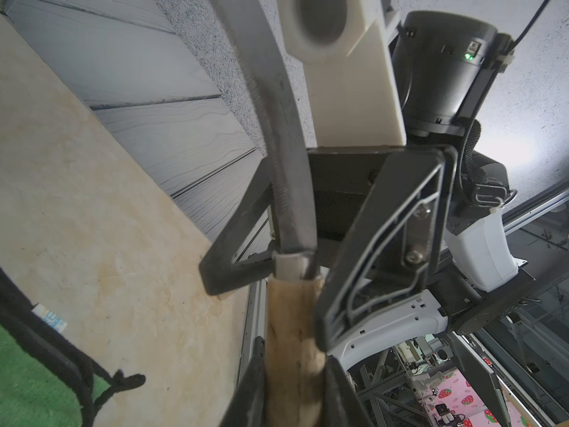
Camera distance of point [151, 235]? It's 412 millimetres away.
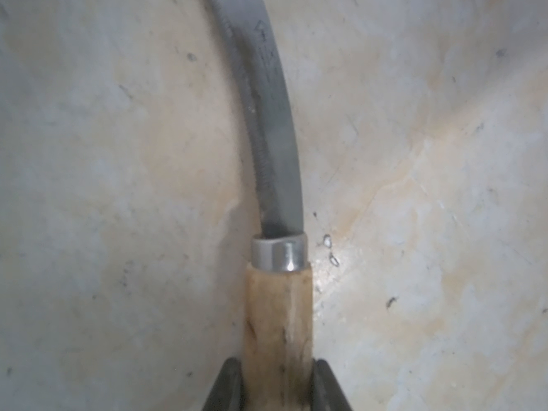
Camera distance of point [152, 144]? It's 78 millimetres away.
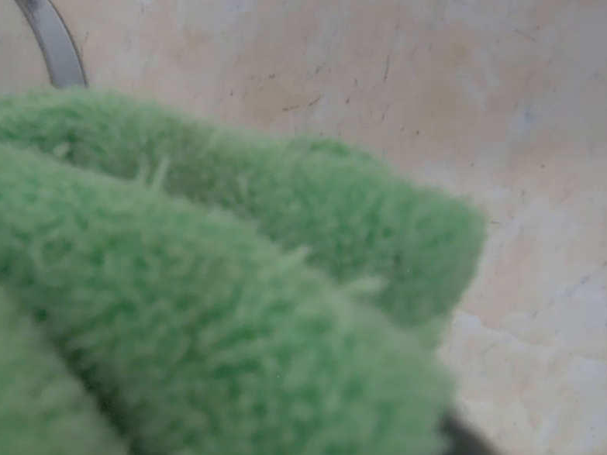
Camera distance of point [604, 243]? It's 216 millimetres away.
